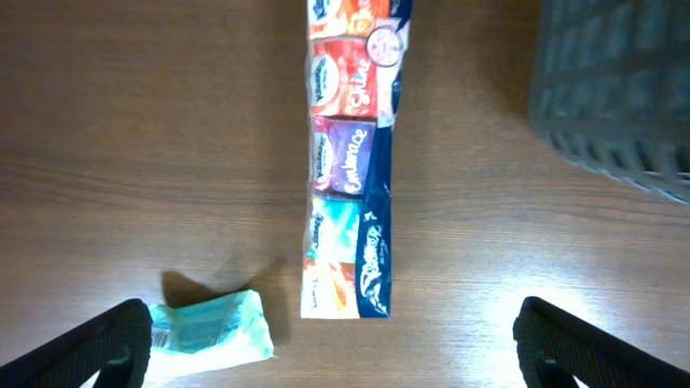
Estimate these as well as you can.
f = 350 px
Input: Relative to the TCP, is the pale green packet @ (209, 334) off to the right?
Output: No
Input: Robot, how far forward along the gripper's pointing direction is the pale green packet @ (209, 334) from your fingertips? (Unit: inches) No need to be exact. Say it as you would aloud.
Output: Six inches
